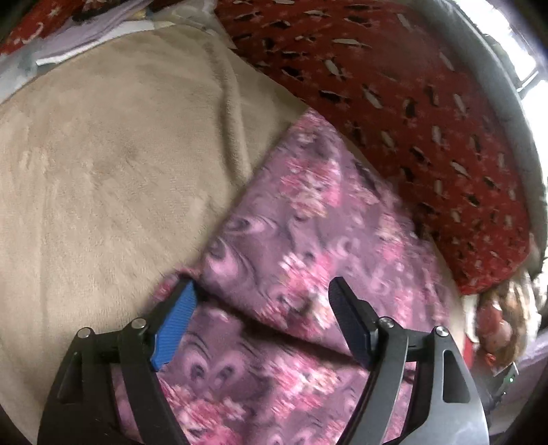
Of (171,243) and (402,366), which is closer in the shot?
(402,366)

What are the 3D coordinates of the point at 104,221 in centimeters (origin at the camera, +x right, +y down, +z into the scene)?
(-10.3, -0.2, 10.2)

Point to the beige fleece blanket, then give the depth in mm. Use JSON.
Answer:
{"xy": [113, 164], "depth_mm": 112}

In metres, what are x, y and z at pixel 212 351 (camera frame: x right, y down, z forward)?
(-0.035, 0.076, 0.106)

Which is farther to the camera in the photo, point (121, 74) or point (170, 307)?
point (121, 74)

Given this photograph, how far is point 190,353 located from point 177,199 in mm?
98

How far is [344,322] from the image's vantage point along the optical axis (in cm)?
9.1

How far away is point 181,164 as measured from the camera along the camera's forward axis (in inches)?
5.43

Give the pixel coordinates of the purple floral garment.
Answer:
[301,240]

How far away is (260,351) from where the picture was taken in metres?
0.116

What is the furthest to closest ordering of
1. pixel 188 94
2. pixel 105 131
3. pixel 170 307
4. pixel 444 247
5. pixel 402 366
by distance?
pixel 444 247, pixel 188 94, pixel 105 131, pixel 170 307, pixel 402 366

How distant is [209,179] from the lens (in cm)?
14.5

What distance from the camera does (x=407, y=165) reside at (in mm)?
326

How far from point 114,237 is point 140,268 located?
1.03 inches

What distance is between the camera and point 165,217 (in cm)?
12.3

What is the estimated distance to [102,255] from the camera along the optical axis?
95mm

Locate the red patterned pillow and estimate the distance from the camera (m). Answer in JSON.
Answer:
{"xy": [427, 113], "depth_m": 0.247}

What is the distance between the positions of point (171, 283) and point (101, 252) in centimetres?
4.9

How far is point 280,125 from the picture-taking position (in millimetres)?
208

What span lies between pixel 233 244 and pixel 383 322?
91 millimetres
